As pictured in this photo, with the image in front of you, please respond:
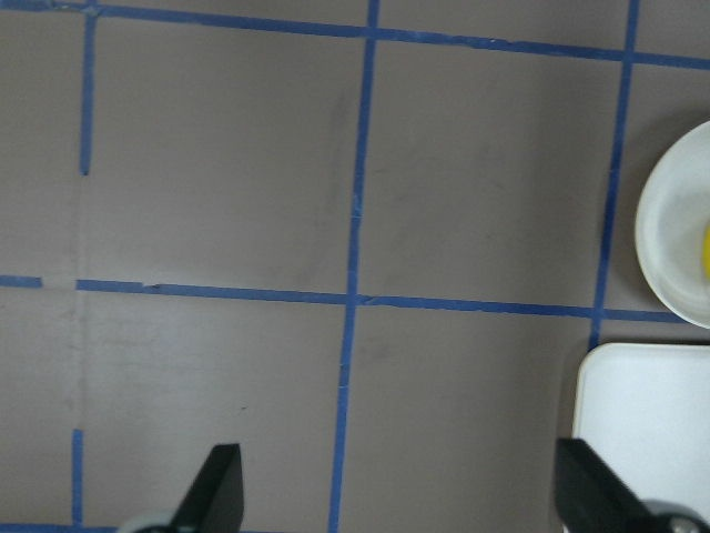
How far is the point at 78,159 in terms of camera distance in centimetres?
45.4

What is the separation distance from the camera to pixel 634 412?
1.656ft

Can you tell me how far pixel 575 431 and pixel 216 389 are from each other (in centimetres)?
34.8

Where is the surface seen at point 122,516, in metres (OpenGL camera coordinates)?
(-0.224, -0.238, -0.492)

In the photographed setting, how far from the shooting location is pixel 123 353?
18.71 inches

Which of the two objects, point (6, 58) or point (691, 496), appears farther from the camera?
point (691, 496)

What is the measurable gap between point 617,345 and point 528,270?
0.113 metres

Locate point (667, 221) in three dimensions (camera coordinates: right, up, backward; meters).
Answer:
(0.292, 0.044, -0.483)

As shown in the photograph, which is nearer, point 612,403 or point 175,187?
point 175,187

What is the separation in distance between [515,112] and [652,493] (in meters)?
0.402

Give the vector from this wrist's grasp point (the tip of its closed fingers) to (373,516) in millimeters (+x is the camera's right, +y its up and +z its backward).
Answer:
(4, -186, -345)

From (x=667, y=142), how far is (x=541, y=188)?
4.94 inches

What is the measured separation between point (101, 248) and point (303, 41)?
0.846 ft

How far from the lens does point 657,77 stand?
0.472 meters

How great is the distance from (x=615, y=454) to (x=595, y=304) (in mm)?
153

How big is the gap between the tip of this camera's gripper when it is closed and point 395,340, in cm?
32.8

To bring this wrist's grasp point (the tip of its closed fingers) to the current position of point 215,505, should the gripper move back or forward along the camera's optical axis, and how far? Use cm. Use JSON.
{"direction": "back", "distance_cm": 4.1}

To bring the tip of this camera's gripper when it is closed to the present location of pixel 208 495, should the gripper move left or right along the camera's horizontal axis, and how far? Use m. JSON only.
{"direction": "left", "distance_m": 0.046}

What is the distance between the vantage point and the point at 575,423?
501 mm

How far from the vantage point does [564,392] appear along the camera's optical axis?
501 millimetres

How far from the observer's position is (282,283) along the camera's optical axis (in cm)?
47.6

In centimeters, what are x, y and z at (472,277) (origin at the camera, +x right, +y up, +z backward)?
(10.9, -0.8, -48.4)

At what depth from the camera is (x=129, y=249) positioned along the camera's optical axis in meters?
0.465

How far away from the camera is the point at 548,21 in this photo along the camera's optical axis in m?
0.461

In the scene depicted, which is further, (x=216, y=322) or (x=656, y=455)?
(x=656, y=455)
